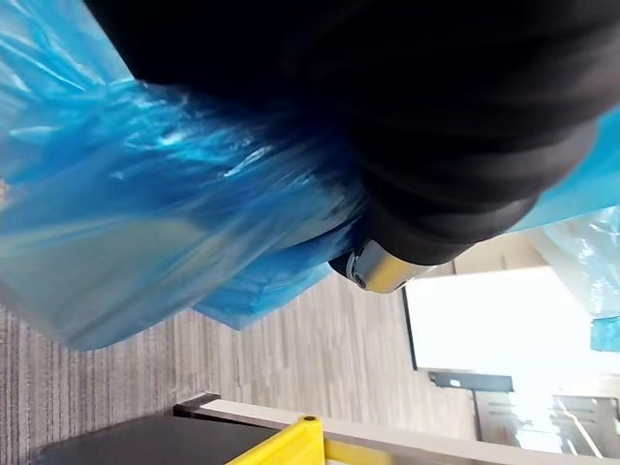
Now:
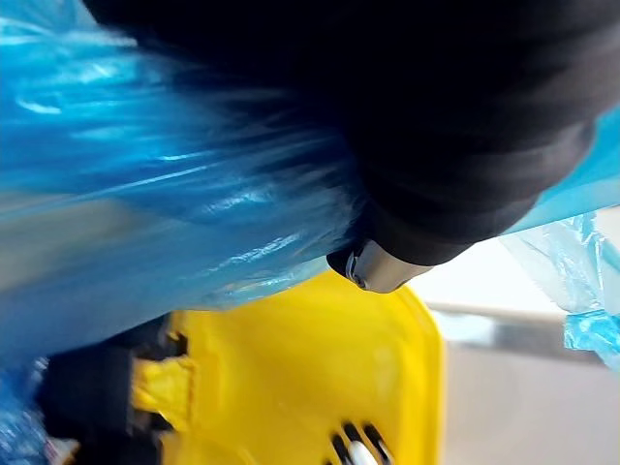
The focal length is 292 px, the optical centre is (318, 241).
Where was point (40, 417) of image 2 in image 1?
out of view
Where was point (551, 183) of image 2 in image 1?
on the gripper
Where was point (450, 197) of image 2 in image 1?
on the gripper
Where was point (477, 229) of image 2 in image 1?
on the gripper
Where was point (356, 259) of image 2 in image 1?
on the gripper
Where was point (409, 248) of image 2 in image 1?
on the gripper
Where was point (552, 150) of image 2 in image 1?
on the gripper
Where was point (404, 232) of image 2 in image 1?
on the gripper
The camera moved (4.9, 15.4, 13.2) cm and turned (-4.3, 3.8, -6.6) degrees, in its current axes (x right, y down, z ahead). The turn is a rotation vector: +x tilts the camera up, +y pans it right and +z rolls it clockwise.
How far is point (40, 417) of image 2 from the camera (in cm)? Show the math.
Same point in image 1: out of view, so can't triangulate
Depth ≈ 11.7 cm
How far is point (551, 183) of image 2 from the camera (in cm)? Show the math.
Same point in image 1: it moves with the camera, so can't triangulate
Depth ≈ 6.2 cm
